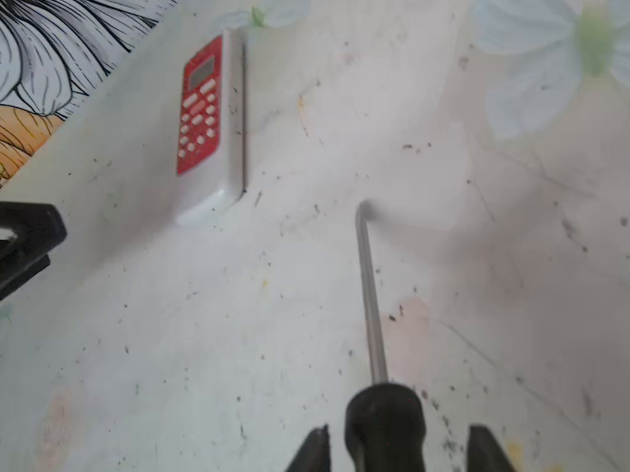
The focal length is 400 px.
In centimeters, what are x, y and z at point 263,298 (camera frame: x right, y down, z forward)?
(-2.4, 3.1, 22.5)

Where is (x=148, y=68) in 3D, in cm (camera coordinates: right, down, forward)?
(-15.0, -14.9, 41.5)

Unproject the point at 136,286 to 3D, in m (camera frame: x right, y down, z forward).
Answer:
(-0.119, 0.032, 0.316)

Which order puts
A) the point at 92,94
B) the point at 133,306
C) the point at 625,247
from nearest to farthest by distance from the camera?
the point at 625,247 → the point at 133,306 → the point at 92,94

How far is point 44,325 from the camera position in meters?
0.397

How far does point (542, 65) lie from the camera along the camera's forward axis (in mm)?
149

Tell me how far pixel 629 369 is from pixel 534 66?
11.5 centimetres

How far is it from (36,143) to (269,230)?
44.4 cm

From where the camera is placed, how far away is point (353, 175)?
0.205m

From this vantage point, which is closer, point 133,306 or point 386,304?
point 386,304

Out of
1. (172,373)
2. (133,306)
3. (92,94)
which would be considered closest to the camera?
(172,373)

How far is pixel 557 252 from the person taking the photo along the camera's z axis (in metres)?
0.128

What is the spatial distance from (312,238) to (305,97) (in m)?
0.089

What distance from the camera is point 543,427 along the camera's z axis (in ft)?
0.393

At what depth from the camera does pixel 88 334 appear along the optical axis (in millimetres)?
341

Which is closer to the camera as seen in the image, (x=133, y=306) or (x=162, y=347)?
(x=162, y=347)

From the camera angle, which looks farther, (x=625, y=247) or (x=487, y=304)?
(x=487, y=304)

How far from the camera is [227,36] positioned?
30.0 centimetres

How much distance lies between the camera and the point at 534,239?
135 millimetres

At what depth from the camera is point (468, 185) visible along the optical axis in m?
0.159

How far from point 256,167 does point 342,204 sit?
80 millimetres

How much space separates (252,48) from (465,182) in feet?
0.691

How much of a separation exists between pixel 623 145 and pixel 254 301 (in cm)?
18.7
